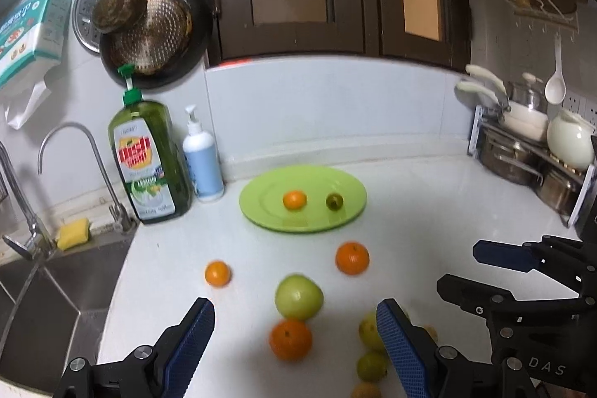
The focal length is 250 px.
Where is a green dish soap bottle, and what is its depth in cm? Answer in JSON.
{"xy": [152, 169], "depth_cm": 36.8}
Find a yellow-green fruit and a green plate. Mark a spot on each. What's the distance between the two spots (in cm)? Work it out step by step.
Yellow-green fruit: pixel (372, 368), depth ≈ 19.0 cm
Green plate: pixel (260, 201), depth ≈ 44.7 cm
Gap across the image ≈ 21.7 cm
Depth gap = 44.7 - 19.0 = 25.7 cm
Straight-line distance = sqrt(gap across the image^2 + depth gap^2) = sqrt(21.7^2 + 25.7^2) = 33.6 cm
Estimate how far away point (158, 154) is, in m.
0.359
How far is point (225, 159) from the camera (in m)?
0.522
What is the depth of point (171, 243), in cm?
38.3
